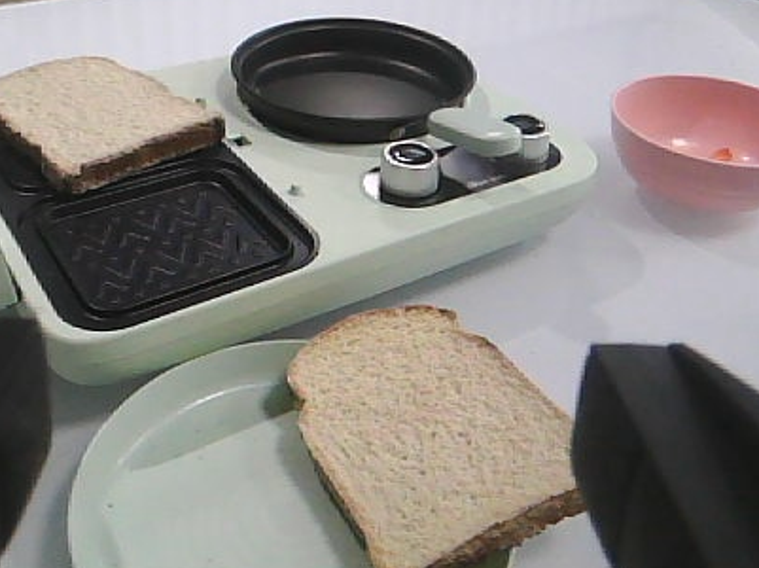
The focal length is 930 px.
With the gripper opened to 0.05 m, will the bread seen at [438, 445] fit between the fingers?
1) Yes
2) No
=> 2
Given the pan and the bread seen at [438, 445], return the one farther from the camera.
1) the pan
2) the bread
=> 1
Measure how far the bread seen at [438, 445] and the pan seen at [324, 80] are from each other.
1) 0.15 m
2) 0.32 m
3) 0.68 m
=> 2
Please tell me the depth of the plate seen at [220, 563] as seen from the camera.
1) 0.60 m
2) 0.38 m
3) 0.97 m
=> 2
